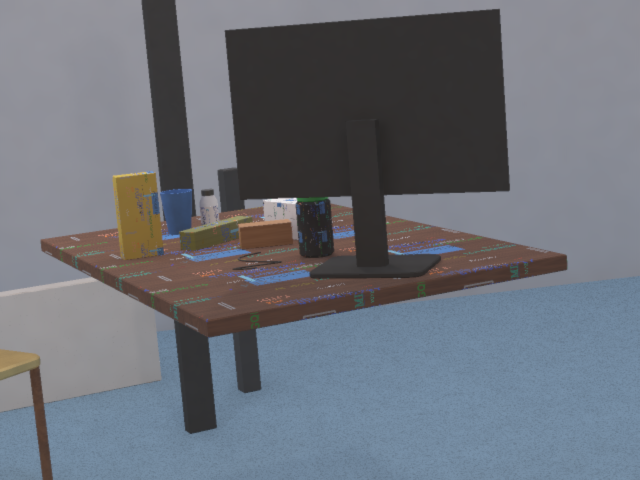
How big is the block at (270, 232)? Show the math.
True size ≈ 11.2 cm
Endpoints: (239, 236), (291, 231)
Apparent size = √((291 − 239)² + (236 − 231)²) = 52 px
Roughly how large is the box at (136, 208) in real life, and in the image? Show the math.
True size ≈ 17.9 cm
Endpoints: (133, 173), (142, 257)
Apparent size = √((142 − 133)² + (257 − 173)²) = 84 px
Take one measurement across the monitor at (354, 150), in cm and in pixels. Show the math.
True size ≈ 51.5 cm
Endpoints: (237, 160), (506, 139)
Apparent size = √((506 − 237)² + (160 − 139)²) = 270 px
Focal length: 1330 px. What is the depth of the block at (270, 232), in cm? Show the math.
Distance from the camera = focal length × true size / apparent size = 1330 × 11.2 / 52 = 286.5 cm
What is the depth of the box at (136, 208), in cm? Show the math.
Distance from the camera = focal length × true size / apparent size = 1330 × 17.9 / 84 = 283.4 cm
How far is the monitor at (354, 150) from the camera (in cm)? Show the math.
Distance from the camera = focal length × true size / apparent size = 1330 × 51.5 / 270 = 253.7 cm
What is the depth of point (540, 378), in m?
4.609
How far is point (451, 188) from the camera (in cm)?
240.9
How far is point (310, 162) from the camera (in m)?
2.487
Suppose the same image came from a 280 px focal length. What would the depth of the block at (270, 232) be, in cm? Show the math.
Distance from the camera = focal length × true size / apparent size = 280 × 11.2 / 52 = 60.3 cm
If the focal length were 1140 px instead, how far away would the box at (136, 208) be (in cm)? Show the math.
Distance from the camera = focal length × true size / apparent size = 1140 × 17.9 / 84 = 242.9 cm
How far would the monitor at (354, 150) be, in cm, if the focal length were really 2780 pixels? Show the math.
Distance from the camera = focal length × true size / apparent size = 2780 × 51.5 / 270 = 530.3 cm
